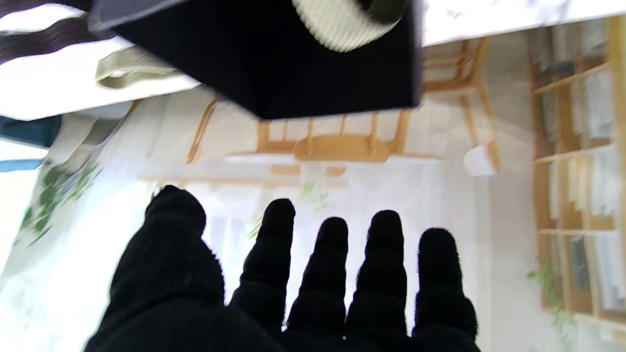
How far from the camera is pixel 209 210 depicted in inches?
21.37

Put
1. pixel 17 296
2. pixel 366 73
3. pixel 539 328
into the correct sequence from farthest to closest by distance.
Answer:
pixel 17 296, pixel 539 328, pixel 366 73

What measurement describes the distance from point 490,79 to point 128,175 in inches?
30.56

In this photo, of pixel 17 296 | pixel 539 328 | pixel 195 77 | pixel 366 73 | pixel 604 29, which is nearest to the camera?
pixel 195 77

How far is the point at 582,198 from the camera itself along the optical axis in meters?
0.393

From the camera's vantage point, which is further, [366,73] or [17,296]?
[17,296]

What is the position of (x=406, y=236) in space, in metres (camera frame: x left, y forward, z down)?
(-0.162, 0.437, 0.081)

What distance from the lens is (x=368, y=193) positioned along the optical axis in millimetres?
467

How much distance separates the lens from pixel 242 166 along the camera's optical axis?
54.5 cm

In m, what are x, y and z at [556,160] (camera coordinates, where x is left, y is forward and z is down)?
(-0.386, 0.407, -0.041)

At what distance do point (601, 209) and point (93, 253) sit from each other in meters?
0.984

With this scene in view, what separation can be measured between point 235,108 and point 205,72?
1.387ft

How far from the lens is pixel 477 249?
0.412m

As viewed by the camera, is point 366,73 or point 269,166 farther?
point 269,166

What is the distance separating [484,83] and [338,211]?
327 millimetres

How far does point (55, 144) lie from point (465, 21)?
121.0cm

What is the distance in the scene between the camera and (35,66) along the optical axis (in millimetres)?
472

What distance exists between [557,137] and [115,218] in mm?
879

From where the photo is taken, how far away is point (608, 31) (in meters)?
0.407

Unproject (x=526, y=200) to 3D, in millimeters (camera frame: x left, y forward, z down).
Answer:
(-341, 411, 20)

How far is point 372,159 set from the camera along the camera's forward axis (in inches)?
18.81

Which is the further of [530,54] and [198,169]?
[198,169]

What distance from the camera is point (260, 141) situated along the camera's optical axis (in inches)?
21.58
